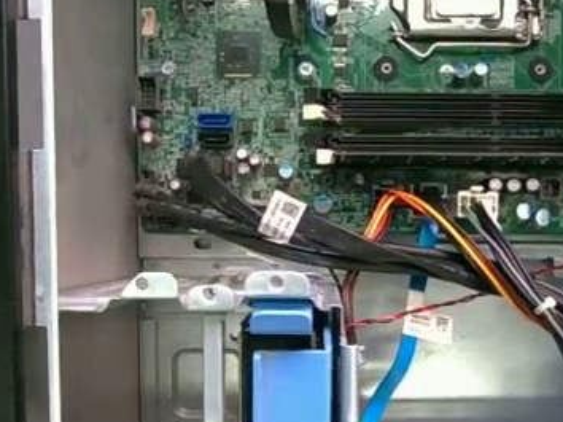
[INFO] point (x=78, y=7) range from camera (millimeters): 244
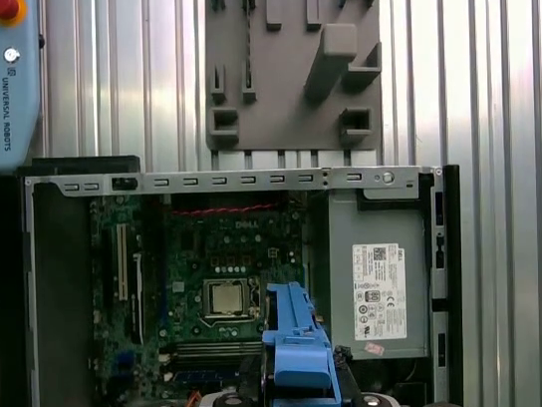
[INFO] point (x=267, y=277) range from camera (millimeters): 453
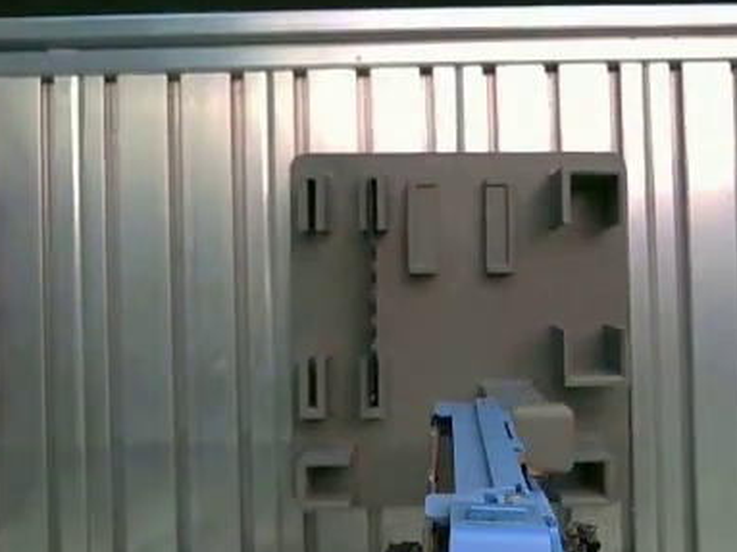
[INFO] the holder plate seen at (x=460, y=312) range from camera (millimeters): 465
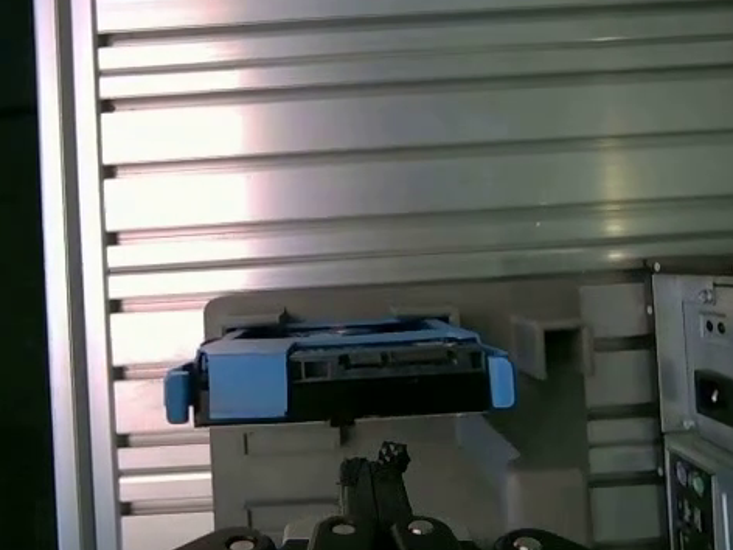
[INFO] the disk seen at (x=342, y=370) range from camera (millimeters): 210
